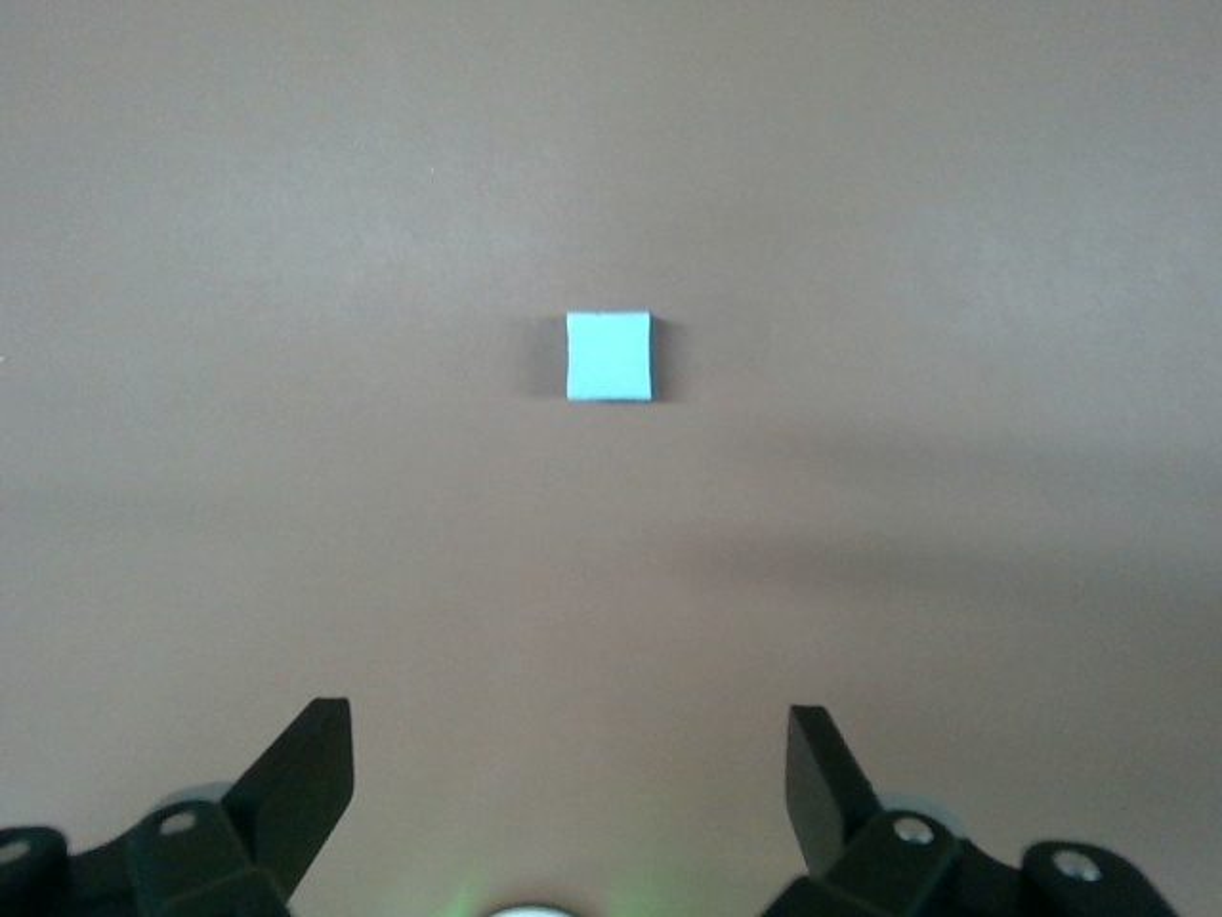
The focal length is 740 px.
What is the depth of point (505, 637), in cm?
62.8
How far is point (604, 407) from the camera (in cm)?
58.9
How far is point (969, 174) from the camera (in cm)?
54.8
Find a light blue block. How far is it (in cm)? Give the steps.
Location: (608, 342)
Edge pixels: (610, 312), (610, 400)
Size in the image = 400 - 312 = 88 px
Actual size ≈ 6.2 cm
Depth = focal length × actual size / size in the image = 740 × 6.2 / 88 = 52.1 cm
